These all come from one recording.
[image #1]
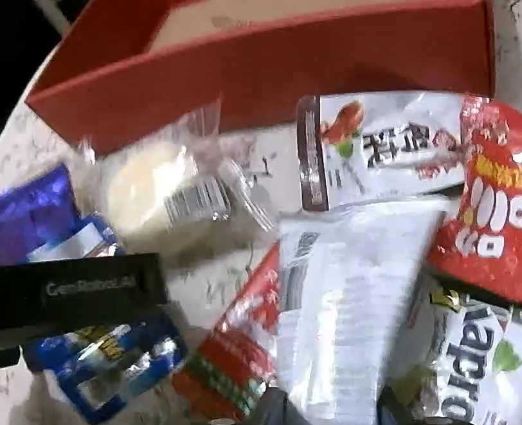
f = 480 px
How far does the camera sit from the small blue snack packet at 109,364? 216mm
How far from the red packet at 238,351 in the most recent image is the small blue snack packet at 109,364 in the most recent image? 65mm
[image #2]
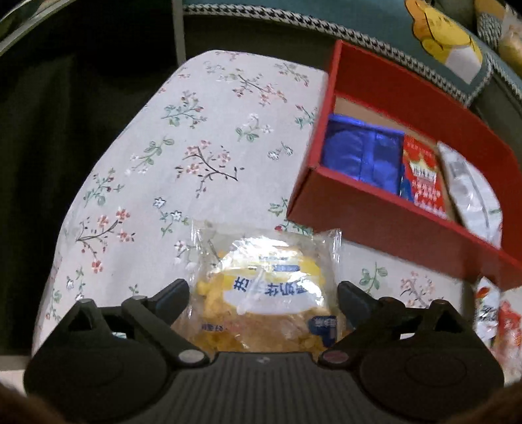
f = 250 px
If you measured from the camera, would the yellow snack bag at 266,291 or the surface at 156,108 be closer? the yellow snack bag at 266,291
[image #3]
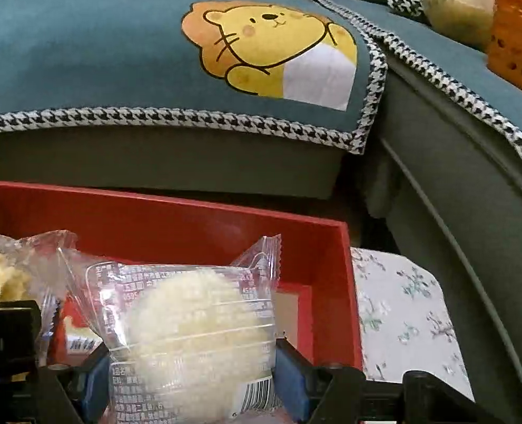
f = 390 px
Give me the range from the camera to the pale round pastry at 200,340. 125mm
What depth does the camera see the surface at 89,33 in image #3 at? 424mm
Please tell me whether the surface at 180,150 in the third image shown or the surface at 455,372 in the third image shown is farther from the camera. the surface at 180,150 in the third image shown
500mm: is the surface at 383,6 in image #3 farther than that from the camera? yep
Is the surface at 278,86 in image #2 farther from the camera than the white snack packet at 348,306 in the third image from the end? yep
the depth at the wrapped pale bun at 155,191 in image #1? 234mm
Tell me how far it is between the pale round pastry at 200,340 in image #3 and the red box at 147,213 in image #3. 158mm
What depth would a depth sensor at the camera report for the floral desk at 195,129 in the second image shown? 214mm
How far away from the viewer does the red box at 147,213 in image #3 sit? 265mm
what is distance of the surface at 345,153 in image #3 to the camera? 663mm
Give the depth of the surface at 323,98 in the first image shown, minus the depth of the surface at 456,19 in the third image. -331mm
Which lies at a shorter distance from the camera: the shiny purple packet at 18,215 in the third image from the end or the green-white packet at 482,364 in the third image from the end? the green-white packet
